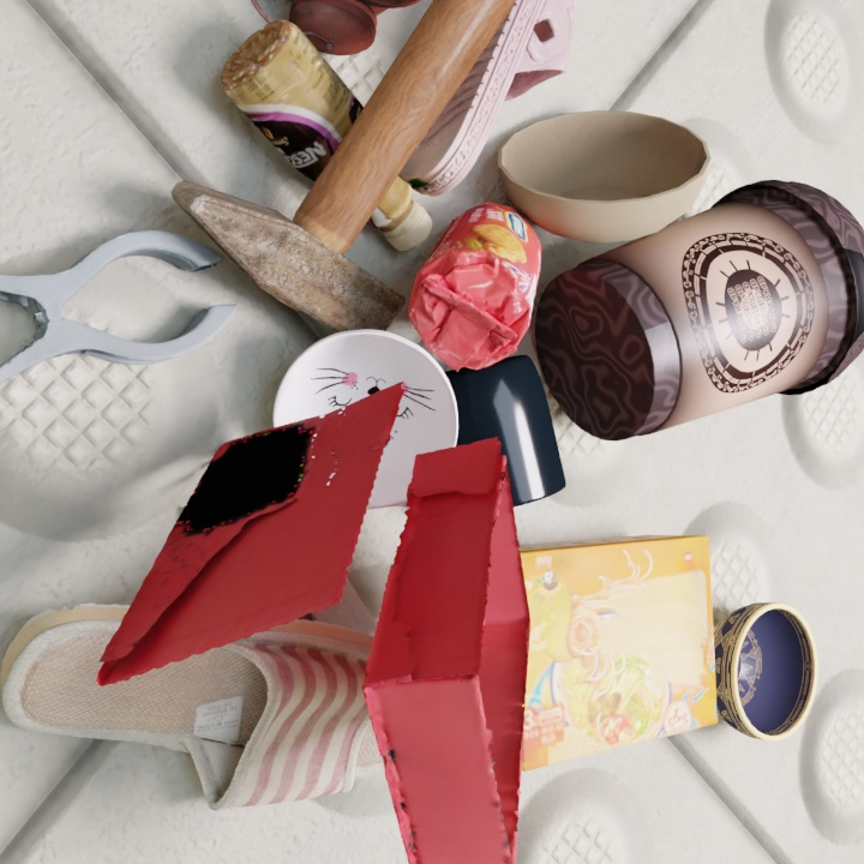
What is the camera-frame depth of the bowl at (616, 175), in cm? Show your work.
Opposite edges: (497, 165), (708, 165)
Real size across the line of sight ≈ 15.5 cm
Size in the image = 708 - 497 = 211 px
Focal length ≈ 1100 px
Distance = focal length · real size / size in the image = 1100 · 15.5 / 211 = 80.8 cm
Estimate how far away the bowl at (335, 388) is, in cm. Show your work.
Opposite edges: (323, 338), (449, 447)
Real size across the line of sight ≈ 10.6 cm
Size in the image = √((449 - 323)² + (447 - 338)²) = 167 px
Distance = focal length · real size / size in the image = 1100 · 10.6 / 167 = 69.8 cm
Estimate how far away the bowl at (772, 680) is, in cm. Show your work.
Opposite edges: (767, 603), (767, 740)
Real size across the line of sight ≈ 11.6 cm
Size in the image = 740 - 603 = 137 px
Distance = focal length · real size / size in the image = 1100 · 11.6 / 137 = 93.1 cm
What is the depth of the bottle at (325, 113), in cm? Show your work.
Opposite edges: (243, 40), (422, 242)
Real size across the line of sight ≈ 17.4 cm
Size in the image = √((422 - 243)² + (242 - 40)²) = 270 px
Distance = focal length · real size / size in the image = 1100 · 17.4 / 270 = 70.9 cm
